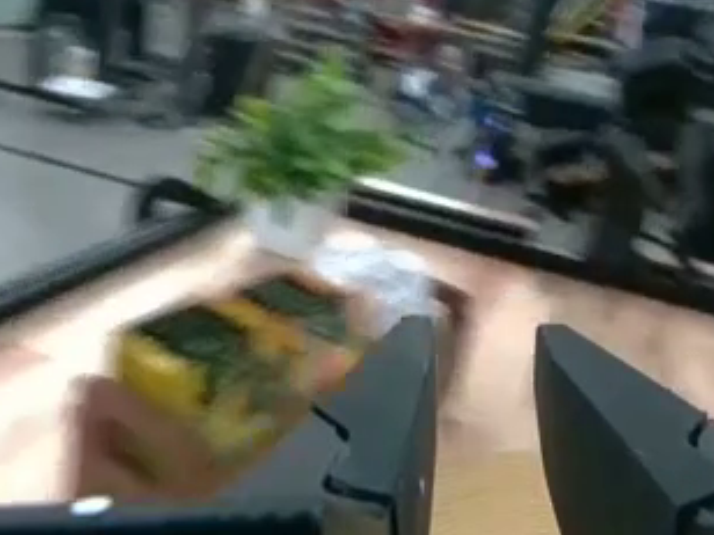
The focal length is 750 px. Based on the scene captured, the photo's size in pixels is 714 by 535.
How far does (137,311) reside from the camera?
1.526 ft

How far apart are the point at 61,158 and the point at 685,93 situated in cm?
295.1

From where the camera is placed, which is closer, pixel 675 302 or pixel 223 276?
pixel 223 276

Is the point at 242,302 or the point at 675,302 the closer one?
the point at 242,302

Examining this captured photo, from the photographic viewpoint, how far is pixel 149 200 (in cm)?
61.9

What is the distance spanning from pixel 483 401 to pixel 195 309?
17.5cm

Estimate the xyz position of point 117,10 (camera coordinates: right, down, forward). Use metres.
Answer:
(-1.080, -1.169, 3.436)

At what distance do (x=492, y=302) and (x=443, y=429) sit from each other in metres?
0.16

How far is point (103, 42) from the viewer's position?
137.29 inches

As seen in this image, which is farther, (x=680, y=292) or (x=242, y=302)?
(x=680, y=292)

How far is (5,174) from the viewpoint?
292.0 cm

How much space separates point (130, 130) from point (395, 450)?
370.7cm

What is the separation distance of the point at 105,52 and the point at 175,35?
1.047ft

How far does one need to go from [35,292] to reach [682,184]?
1.461ft

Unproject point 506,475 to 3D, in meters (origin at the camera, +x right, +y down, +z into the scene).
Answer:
(0.073, 0.101, 0.367)

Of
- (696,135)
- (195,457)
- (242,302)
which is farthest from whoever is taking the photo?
(696,135)

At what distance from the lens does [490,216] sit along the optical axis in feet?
2.17

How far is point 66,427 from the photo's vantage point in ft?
1.20

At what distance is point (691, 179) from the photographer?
53.3 centimetres

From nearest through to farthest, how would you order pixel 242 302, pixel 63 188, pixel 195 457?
pixel 195 457 → pixel 242 302 → pixel 63 188

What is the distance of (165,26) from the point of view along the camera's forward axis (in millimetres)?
3526

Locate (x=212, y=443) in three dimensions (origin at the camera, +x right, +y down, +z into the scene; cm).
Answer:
(-5.8, 7.1, 31.4)

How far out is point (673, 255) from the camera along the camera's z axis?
0.57 meters
